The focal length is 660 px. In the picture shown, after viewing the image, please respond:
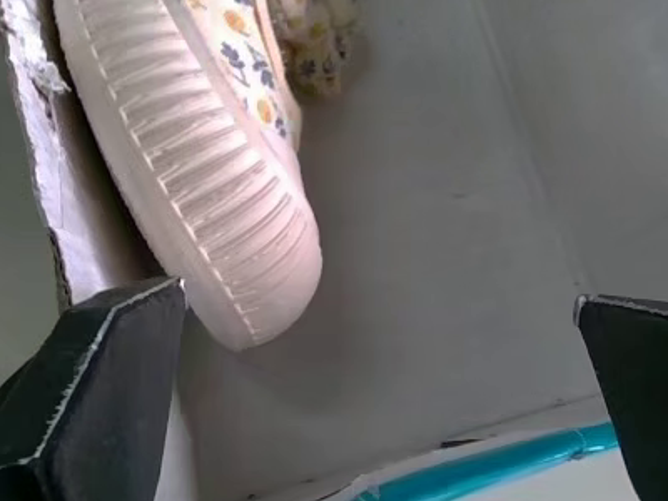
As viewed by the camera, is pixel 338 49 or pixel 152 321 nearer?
pixel 152 321

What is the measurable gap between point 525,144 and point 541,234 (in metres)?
0.029

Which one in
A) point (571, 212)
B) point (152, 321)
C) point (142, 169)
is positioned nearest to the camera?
point (152, 321)

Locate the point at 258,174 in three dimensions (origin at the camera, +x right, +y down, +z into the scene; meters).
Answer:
(-0.014, -0.014, 0.126)

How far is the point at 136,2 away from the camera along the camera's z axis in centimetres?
11.8

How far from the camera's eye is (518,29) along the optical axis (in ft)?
0.668

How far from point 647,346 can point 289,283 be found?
74mm

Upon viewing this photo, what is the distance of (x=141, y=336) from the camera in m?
0.081

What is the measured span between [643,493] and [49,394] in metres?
0.072

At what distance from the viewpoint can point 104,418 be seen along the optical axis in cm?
6.7

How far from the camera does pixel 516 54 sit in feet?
0.673

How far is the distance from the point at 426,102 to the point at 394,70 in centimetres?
1.5

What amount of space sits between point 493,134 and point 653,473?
141 mm

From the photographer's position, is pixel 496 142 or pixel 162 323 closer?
pixel 162 323

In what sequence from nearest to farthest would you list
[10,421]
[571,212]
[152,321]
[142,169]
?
[10,421] < [152,321] < [142,169] < [571,212]

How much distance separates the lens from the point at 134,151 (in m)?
0.117

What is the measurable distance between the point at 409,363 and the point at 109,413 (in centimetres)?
12.1

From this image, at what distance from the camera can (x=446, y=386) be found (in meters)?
0.178

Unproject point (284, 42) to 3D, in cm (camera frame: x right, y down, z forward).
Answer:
(-1.5, -6.1, 19.7)

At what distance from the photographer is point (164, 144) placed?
11.8cm

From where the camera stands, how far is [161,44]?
118 millimetres

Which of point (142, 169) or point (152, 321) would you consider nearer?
point (152, 321)

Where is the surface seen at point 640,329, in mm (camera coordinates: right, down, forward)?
(39, 10, 84)
